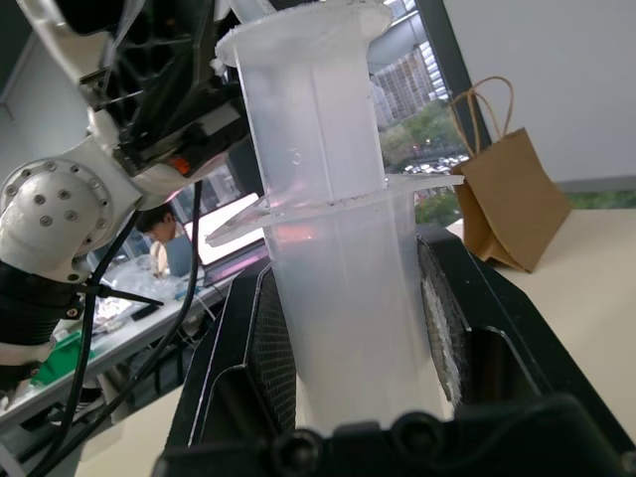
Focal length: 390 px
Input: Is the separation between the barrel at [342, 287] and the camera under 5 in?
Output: Yes
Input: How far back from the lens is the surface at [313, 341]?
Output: 3.3 in
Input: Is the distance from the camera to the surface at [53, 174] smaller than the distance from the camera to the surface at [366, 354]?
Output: No
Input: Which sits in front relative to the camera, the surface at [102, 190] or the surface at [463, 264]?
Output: The surface at [463, 264]
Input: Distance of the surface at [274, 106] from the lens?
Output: 3.0 in
